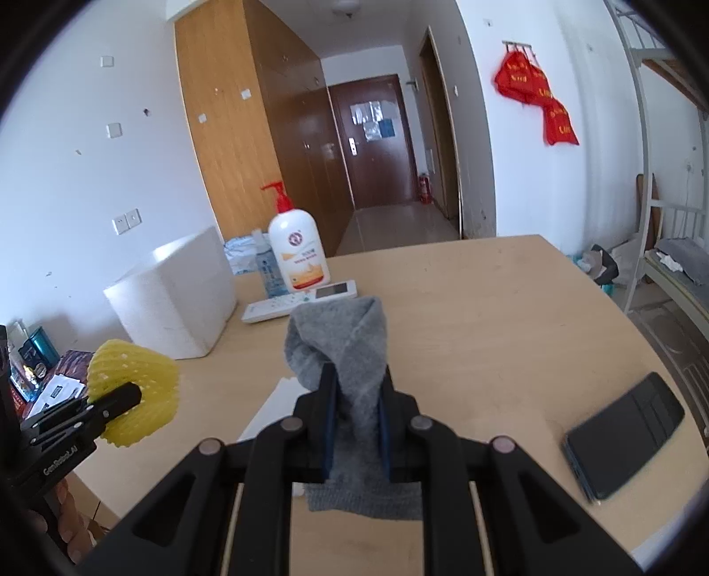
### Camera distance of the point at (332, 500) (metres)?
0.09 m.

### Please identify which of the point at (320, 72) and the point at (192, 169) is nearest the camera.
The point at (192, 169).

### How far into the scene is the point at (370, 377), counting from the camera (metres)?
0.10 m.

### Is the point at (260, 149) or the point at (281, 524) the nearer one?
The point at (281, 524).

### dist the point at (260, 149) to the point at (370, 377) (metres)?
1.76 m.

### the depth at the point at (364, 202) (metres)?
4.00 m.

